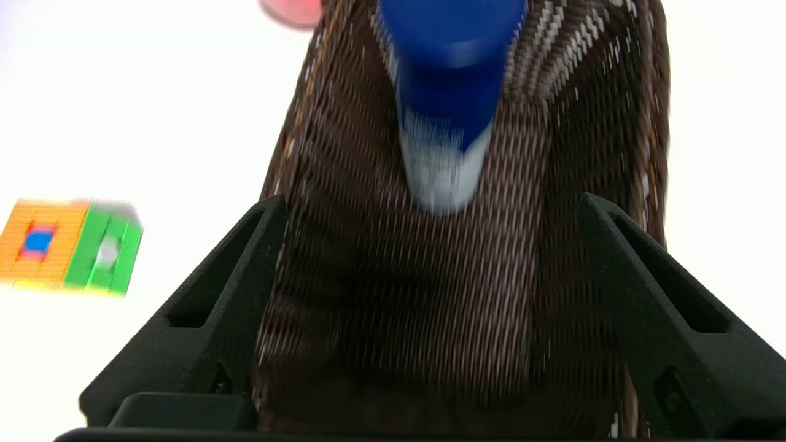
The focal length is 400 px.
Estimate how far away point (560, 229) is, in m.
0.273
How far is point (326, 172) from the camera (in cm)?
25.0
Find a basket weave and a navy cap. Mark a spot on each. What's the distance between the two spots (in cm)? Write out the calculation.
Basket weave: at (435, 333), depth ≈ 28.2 cm
Navy cap: at (449, 34), depth ≈ 14.6 cm
Gap across the image ≈ 14.6 cm
Depth gap = 28.2 − 14.6 = 13.6 cm
Total distance = √(gap across the image² + depth gap²) = √(14.6² + 13.6²) = 20.0 cm
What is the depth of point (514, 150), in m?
0.325
